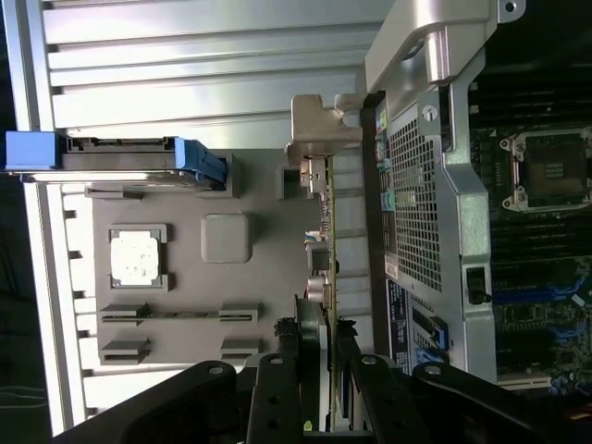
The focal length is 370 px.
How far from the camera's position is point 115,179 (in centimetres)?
20.5

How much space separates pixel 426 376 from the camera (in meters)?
0.100

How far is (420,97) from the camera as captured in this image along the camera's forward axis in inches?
7.94

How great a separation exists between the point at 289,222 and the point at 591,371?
329 millimetres

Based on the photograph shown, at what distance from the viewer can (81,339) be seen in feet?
1.187

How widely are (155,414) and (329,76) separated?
0.335 m

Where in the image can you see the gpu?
[326,231]

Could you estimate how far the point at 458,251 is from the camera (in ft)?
0.632

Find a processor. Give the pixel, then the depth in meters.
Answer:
(137, 257), 0.336 meters

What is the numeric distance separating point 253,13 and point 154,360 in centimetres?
35.0

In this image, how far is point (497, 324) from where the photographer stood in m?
0.347

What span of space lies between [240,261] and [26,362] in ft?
4.562

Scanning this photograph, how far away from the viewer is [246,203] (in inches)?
13.81

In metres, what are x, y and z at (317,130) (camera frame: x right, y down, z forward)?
(0.008, -0.034, 0.129)

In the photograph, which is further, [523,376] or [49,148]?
[523,376]

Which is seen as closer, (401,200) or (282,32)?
(401,200)

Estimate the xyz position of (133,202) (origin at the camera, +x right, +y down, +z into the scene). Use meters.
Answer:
(-0.155, -0.023, 0.348)

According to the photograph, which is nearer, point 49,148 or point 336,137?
point 336,137

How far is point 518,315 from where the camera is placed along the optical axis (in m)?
0.346
